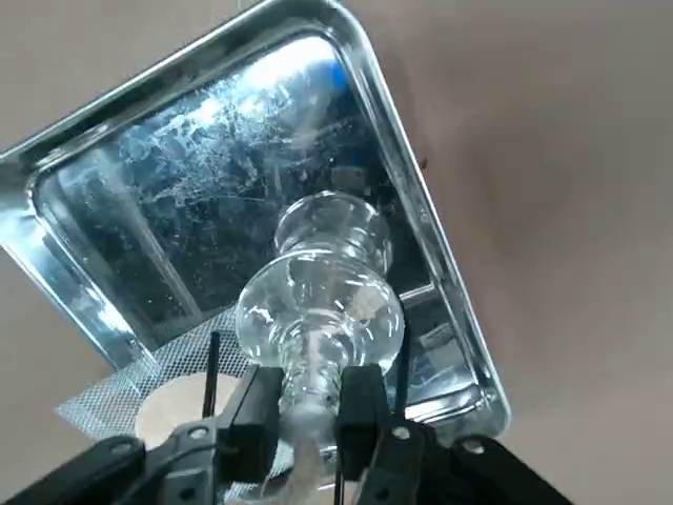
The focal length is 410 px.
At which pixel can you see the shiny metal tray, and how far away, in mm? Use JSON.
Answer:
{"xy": [459, 285], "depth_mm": 199}

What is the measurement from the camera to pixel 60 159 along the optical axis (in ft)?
0.67

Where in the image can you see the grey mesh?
(119, 402)

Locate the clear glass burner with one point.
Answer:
(321, 309)

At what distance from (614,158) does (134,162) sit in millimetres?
232

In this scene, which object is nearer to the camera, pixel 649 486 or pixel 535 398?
pixel 535 398

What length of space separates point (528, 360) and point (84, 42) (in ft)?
0.93

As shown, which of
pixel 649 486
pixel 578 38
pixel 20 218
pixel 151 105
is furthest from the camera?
pixel 649 486

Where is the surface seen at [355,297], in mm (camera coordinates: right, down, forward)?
(6, 15, 147)

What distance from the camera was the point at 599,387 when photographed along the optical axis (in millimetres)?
248

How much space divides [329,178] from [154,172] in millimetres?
89

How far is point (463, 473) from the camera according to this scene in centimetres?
8.7

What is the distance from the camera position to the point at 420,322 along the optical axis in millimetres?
234

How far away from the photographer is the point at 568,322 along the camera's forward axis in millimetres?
229

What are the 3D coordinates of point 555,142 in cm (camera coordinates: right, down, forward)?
(10.0, -5.3, 18.7)

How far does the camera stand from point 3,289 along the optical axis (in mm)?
244

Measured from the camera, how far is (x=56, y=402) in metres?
0.28

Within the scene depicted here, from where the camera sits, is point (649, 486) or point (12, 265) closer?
point (12, 265)

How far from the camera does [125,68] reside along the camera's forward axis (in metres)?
0.18

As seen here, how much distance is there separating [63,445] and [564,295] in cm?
36.1
